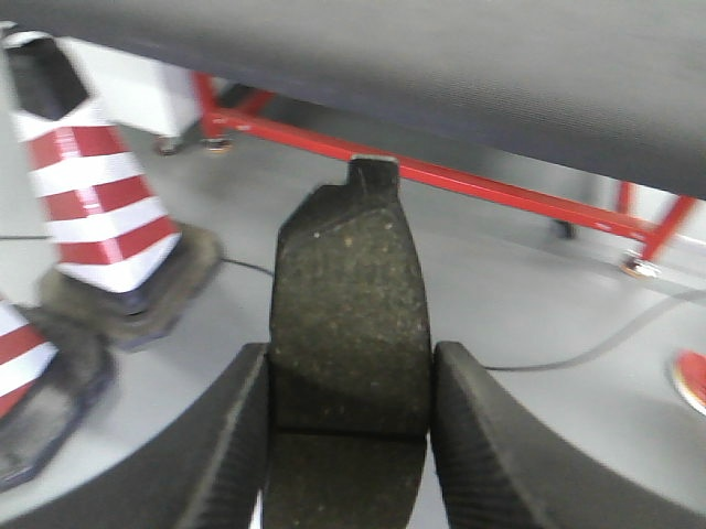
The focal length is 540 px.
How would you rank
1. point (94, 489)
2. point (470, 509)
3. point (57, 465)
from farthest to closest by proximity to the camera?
point (57, 465) → point (470, 509) → point (94, 489)

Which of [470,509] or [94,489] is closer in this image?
[94,489]

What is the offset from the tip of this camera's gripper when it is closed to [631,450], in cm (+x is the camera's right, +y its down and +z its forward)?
(56.4, 38.1, 99.1)

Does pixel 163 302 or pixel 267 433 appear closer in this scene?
pixel 267 433

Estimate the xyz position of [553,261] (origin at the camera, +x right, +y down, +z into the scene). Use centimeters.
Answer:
(53.2, 3.8, 145.1)

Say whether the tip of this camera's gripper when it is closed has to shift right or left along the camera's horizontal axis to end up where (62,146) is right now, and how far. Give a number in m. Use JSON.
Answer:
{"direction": "left", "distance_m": 0.561}

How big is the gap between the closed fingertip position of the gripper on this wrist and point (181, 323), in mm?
1217

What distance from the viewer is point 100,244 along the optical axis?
1.136 metres

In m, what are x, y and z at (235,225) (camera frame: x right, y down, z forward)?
(-0.320, -0.061, 1.489)

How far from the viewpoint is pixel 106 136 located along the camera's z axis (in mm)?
1128

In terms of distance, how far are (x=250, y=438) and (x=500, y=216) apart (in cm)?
149.3

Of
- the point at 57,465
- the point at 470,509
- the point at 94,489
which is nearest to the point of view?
the point at 94,489

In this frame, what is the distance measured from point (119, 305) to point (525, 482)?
1.271m

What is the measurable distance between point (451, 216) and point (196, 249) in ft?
2.279

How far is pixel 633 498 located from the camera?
0.066 meters

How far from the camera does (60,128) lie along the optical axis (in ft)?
3.434

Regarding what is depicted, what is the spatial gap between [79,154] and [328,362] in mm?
1129

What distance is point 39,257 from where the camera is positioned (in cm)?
138.4

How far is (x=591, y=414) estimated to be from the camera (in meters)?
1.165

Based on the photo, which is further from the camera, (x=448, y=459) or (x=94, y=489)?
(x=448, y=459)

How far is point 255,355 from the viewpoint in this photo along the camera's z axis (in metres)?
0.107

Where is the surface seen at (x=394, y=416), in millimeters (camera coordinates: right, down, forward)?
(8, 34, 111)

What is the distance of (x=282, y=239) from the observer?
0.357 feet

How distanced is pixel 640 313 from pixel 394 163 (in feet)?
4.693

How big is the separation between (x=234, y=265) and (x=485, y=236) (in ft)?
2.207

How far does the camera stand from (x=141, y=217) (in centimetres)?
120.9

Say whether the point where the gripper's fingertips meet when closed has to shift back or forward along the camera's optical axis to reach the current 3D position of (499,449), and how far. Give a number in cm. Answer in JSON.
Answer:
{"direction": "back", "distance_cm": 4.1}
